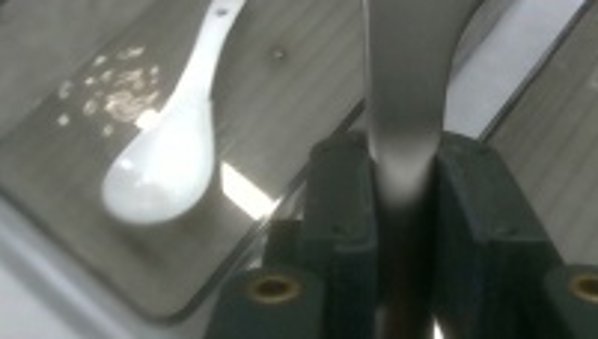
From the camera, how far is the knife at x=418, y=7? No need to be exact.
9 centimeters.
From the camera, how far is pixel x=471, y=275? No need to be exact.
8 centimeters.
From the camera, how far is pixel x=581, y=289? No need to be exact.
7 centimeters.
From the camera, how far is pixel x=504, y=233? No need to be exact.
7 centimeters.
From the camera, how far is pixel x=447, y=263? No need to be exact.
8 centimeters.
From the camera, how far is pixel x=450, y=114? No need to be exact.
30 centimeters.
